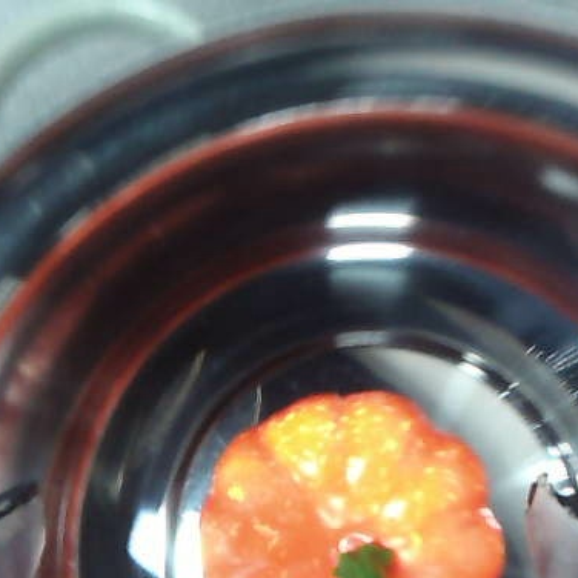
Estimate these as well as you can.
> fingers to the pumpkin at (351, 531) how far
Answer in inches. Round it.
1
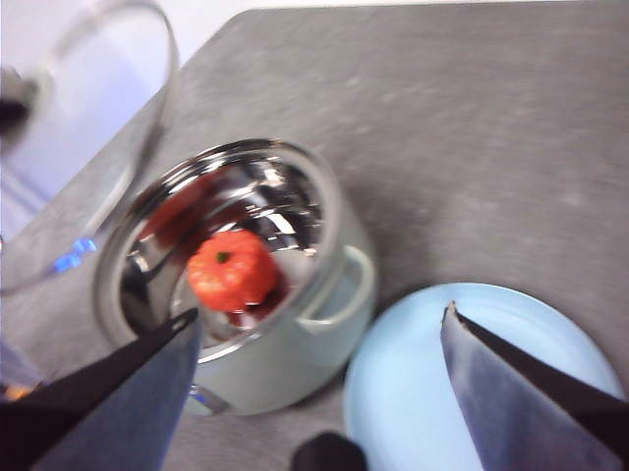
> fingers to the pumpkin at (231, 271) how far
Answer in inches. Round it.
10
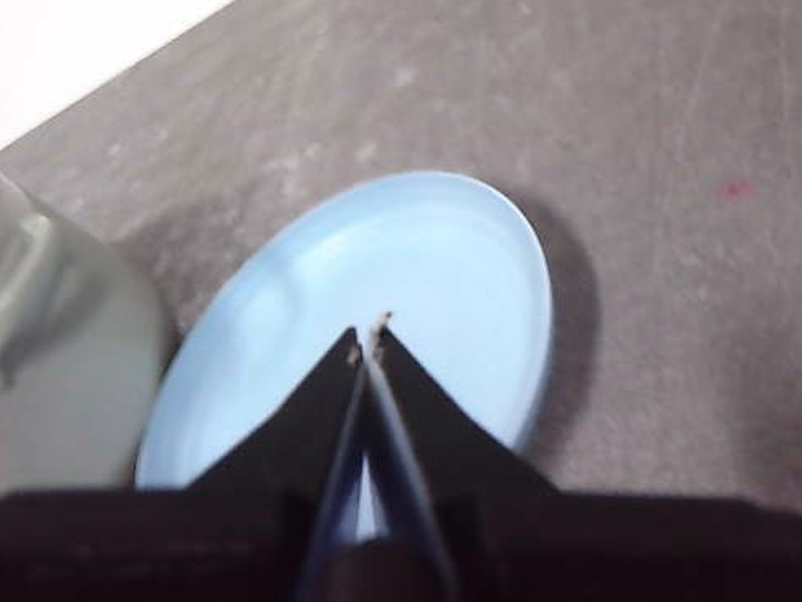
> fingers to the blue plate at (452, 248) how far
Answer in inches. Round it.
8
